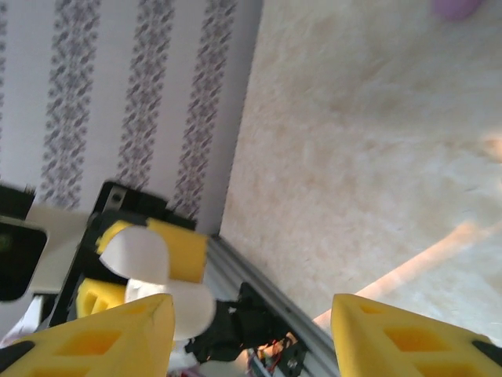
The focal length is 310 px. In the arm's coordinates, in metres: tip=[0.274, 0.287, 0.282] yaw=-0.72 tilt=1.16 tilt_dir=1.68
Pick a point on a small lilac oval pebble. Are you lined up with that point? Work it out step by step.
Small lilac oval pebble: at (450, 15)
Where the gripper would land if lowered vertically: right of the image
Gap right in the image ≈ -0.034 m
Gap up in the image ≈ 0.245 m
Image right, in the arm's axes = (cos(yaw), sin(yaw)) = (cos(-0.72), sin(-0.72)) = (0.752, -0.659)
Image up, in the arm's axes = (-sin(yaw), cos(yaw)) = (0.659, 0.752)
Move = gap right · image right + gap up · image up = -0.034 · (0.752, -0.659) + 0.245 · (0.659, 0.752) = (0.136, 0.207) m
Goal = tip + move = (0.274, 0.287) + (0.136, 0.207) = (0.410, 0.494) m
Length of the move = √(0.136² + 0.207²) = 0.248 m
Lined up (within 0.02 m)? 0.248 ≥ 0.02, so no
